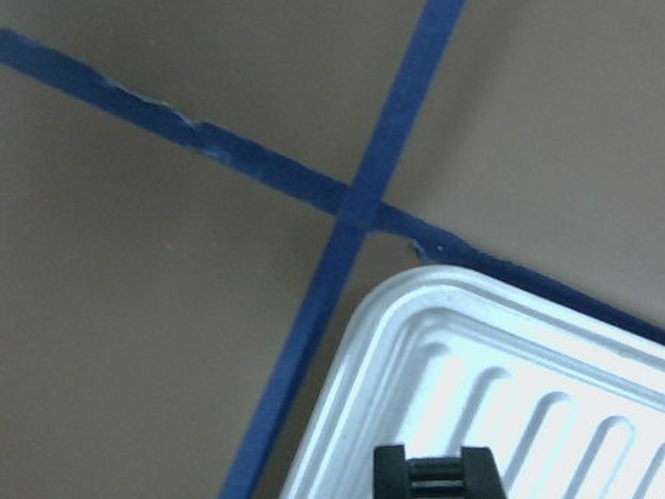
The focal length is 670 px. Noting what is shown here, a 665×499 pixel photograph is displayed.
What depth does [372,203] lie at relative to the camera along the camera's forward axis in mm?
215

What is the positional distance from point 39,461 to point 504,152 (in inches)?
7.59

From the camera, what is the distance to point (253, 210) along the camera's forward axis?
0.719 feet

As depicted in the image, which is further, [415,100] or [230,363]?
[230,363]

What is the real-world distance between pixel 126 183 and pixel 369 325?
9.1 centimetres

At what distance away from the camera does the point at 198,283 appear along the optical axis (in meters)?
0.23

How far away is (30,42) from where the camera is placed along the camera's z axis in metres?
0.22

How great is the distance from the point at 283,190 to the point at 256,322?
0.04 meters

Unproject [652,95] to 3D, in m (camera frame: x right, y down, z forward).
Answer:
(0.099, -0.048, 0.200)

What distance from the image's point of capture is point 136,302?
0.749 ft

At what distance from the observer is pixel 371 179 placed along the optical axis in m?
0.21

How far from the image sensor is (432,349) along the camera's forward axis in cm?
21.7

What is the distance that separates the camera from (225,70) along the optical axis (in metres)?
0.21

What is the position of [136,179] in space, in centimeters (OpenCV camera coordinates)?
(-6.3, -2.3, 22.1)

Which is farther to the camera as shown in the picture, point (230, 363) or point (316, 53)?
point (230, 363)

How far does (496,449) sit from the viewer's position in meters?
0.22

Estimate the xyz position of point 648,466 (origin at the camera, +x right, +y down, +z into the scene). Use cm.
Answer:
(10.8, 7.4, 21.9)

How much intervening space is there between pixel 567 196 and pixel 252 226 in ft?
0.34

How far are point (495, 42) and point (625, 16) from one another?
0.04m

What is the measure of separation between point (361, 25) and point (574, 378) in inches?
5.26
